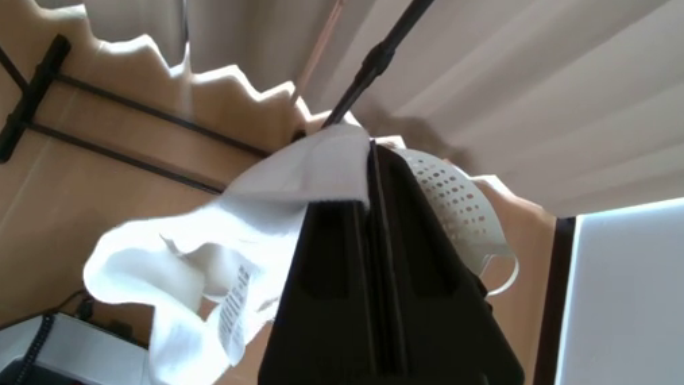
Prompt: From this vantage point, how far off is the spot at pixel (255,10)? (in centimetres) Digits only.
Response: 101.1

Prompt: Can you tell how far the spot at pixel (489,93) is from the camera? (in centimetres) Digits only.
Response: 105.9

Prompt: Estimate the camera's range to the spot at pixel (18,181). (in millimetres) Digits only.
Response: 1138

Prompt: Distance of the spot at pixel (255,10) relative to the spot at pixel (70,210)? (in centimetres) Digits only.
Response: 73.3

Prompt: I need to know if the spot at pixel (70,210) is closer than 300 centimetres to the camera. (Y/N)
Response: Y

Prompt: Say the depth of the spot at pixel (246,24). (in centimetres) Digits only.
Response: 109.9

